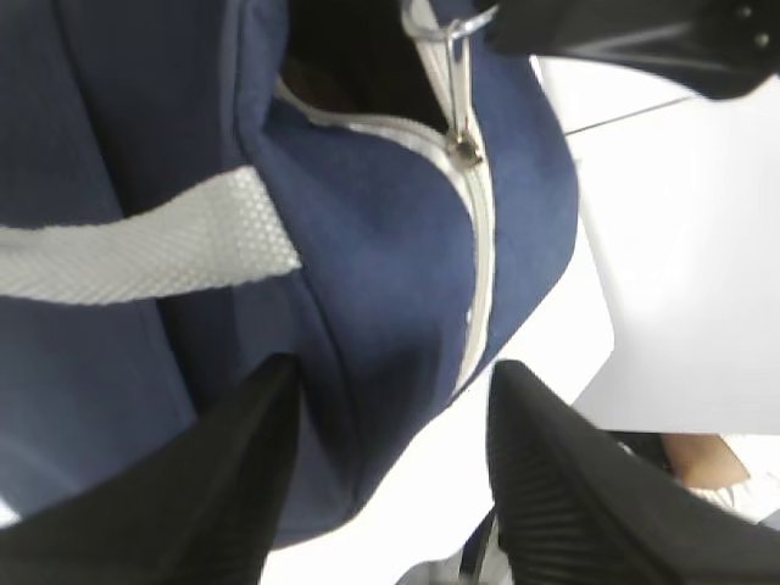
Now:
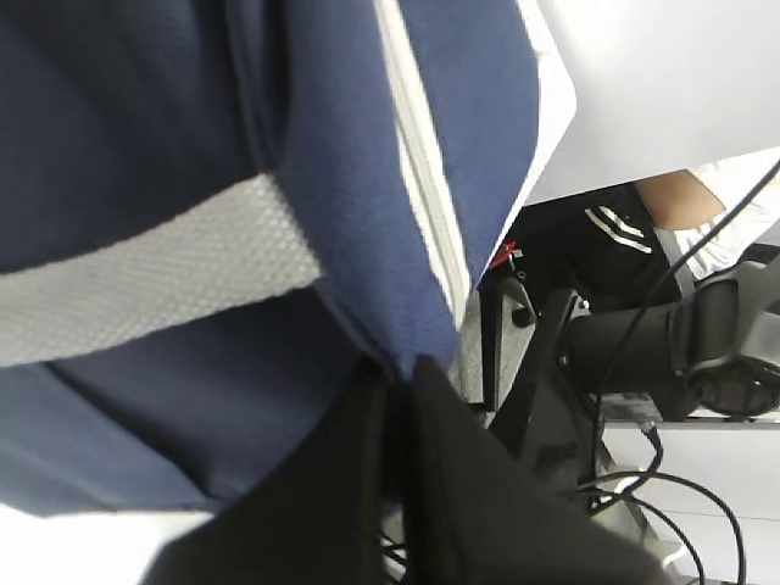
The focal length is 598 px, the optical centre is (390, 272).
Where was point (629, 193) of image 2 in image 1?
[655, 443]
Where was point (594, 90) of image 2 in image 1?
[634, 335]
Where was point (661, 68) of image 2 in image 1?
[701, 332]
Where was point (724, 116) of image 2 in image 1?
[758, 391]
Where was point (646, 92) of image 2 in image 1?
[684, 349]
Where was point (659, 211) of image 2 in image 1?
[683, 465]
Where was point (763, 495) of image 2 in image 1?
out of view
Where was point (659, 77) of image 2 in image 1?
[699, 339]
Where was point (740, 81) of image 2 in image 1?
[776, 362]
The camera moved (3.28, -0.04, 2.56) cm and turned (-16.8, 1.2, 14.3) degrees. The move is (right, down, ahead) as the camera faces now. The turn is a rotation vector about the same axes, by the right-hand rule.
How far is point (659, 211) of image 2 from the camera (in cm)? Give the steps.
In image 1: (683, 465)
Lens distortion: small
Without the rotation = (683, 465) rotated by (16.8, -1.2, -14.3) degrees = (674, 212)
Parallax in x = 674 - 659 = 15 px
Pixels from centre = 674 - 390 = 284 px
Depth = (focal length * move right - pixels from centre * move ahead) / parallax = (598 * 3.28 - 284 * 2.56) / 15 = (1961.44 - 727.04) / 15 = 1234.4 / 15 = 82.3 cm
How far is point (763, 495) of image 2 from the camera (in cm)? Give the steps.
In image 1: out of view, so can't triangulate
Estimated depth ≈ 176.7 cm
